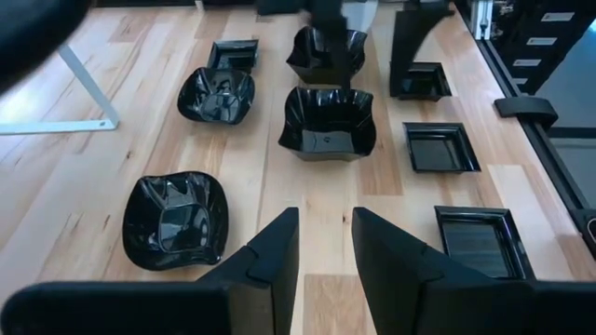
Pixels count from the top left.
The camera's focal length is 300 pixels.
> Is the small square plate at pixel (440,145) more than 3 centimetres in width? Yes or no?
Yes.
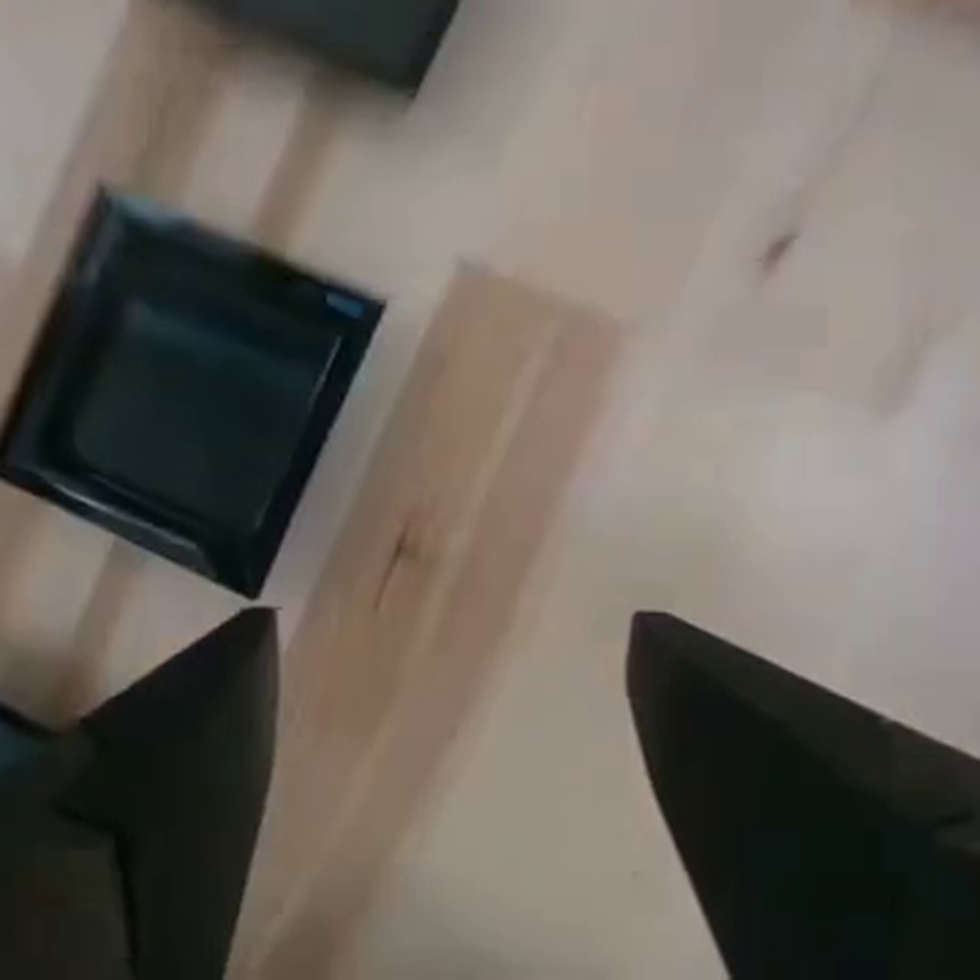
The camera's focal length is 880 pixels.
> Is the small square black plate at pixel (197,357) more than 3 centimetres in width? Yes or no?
Yes.
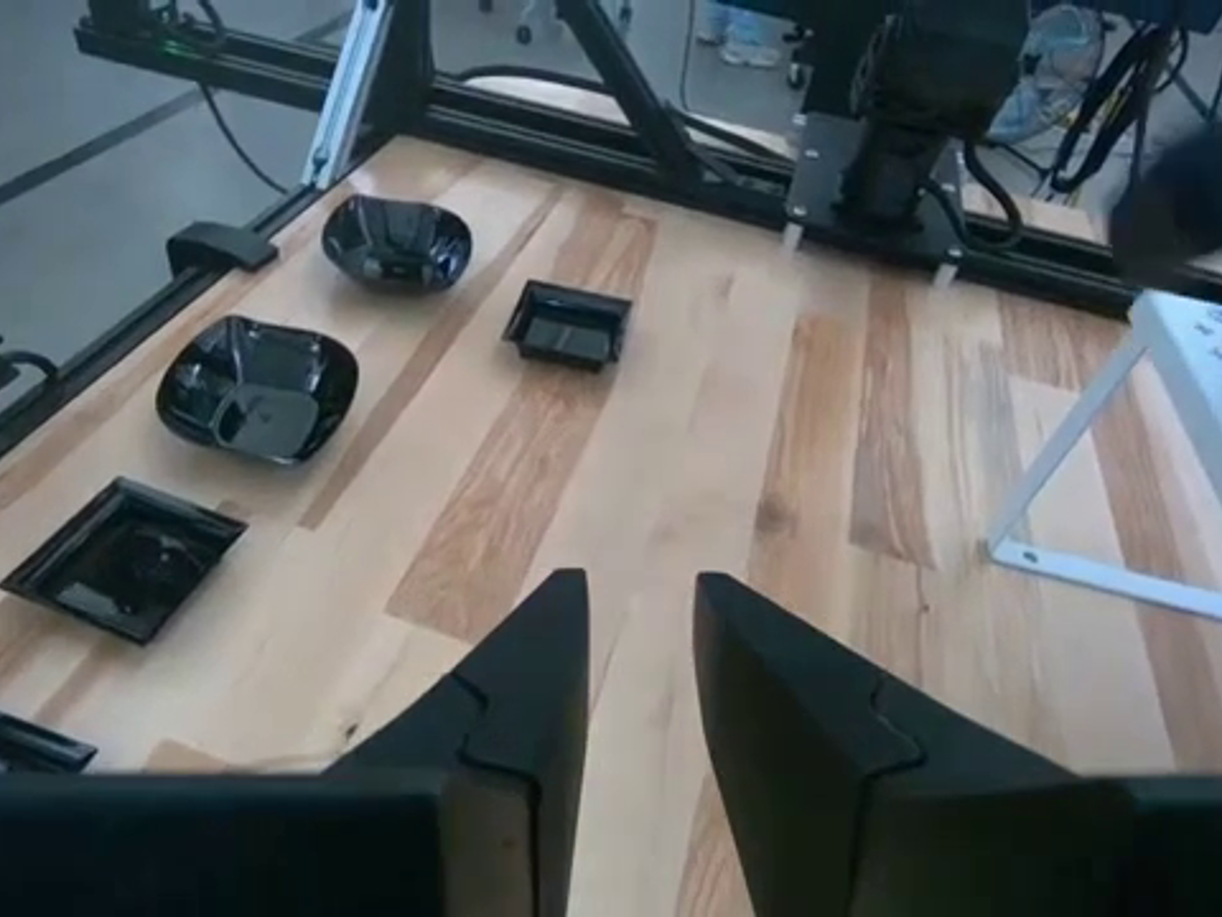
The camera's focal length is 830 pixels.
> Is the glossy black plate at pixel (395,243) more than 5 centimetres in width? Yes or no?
Yes.
